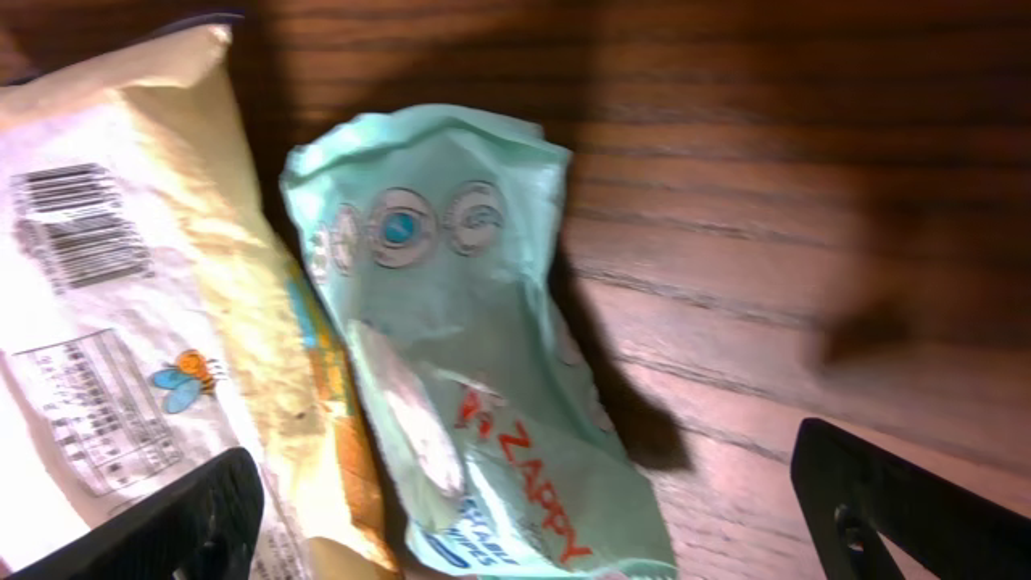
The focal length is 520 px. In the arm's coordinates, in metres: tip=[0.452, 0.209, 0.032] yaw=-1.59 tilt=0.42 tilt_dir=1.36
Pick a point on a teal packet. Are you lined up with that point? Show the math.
Teal packet: pixel (424, 192)
Going straight down, the gripper lands at: (513, 473)
Error right in the picture ≈ -0.024 m
Error up in the picture ≈ 0.049 m
Picture right, in the arm's axes = (cos(yaw), sin(yaw)) = (cos(-1.59), sin(-1.59)) = (-0.019, -1.000)
Picture up, in the arm's axes = (-sin(yaw), cos(yaw)) = (1.000, -0.019)
Move = error right × picture right + error up × picture up = -0.024 × (-0.019, -1.000) + 0.049 × (1.000, -0.019) = (0.049, 0.023) m
Target = tip + move = (0.452, 0.209) + (0.049, 0.023) = (0.501, 0.232) m
Distance to move = √(0.049² + 0.023²) = 0.054 m
Lined up (within 0.02 m)? 0.054 ≥ 0.02, so no
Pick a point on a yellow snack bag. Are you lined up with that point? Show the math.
Yellow snack bag: pixel (173, 361)
Going straight down, the gripper lands at: (513, 473)
Error right in the picture ≈ -0.088 m
Error up in the picture ≈ 0.005 m
Picture right, in the arm's axes = (cos(yaw), sin(yaw)) = (cos(-1.59), sin(-1.59)) = (-0.019, -1.000)
Picture up, in the arm's axes = (-sin(yaw), cos(yaw)) = (1.000, -0.019)
Move = error right × picture right + error up × picture up = -0.088 × (-0.019, -1.000) + 0.005 × (1.000, -0.019) = (0.007, 0.088) m
Target = tip + move = (0.452, 0.209) + (0.007, 0.088) = (0.459, 0.297) m
Distance to move = √(0.007² + 0.088²) = 0.088 m
Lined up (within 0.02 m)? 0.088 ≥ 0.02, so no
